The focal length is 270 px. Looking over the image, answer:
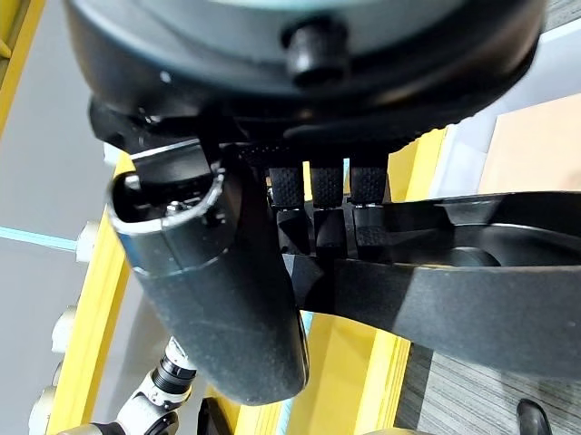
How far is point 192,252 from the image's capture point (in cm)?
6.0

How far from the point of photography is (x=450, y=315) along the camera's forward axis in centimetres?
7.9

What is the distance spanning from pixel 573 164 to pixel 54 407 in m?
0.943

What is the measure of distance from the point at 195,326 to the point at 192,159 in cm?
4.2

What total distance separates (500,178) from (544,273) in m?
0.513

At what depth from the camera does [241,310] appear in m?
0.069

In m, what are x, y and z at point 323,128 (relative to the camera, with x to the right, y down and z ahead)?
(0.008, -0.023, 0.064)

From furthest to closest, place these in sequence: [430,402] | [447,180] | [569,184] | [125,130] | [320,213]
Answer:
[430,402], [447,180], [569,184], [320,213], [125,130]

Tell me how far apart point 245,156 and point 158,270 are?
0.035 m

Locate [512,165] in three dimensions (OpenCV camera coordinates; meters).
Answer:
(0.378, -0.103, 0.460)

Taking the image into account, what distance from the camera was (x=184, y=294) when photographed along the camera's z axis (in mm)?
65

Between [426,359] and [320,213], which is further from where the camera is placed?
[426,359]

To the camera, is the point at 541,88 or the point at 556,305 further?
the point at 541,88

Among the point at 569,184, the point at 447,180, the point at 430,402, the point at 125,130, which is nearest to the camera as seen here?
the point at 125,130

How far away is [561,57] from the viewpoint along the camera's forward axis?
0.393 m

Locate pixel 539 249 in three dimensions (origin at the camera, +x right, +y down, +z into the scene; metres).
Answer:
(0.108, 0.010, 0.117)

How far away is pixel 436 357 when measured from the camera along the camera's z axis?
895 millimetres

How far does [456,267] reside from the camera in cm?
7.9

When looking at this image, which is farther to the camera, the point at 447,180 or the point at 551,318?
the point at 447,180

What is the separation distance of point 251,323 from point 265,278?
13 mm

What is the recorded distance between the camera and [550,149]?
1.362ft

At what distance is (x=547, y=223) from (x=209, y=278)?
14.4 centimetres

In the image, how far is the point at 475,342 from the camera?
76mm
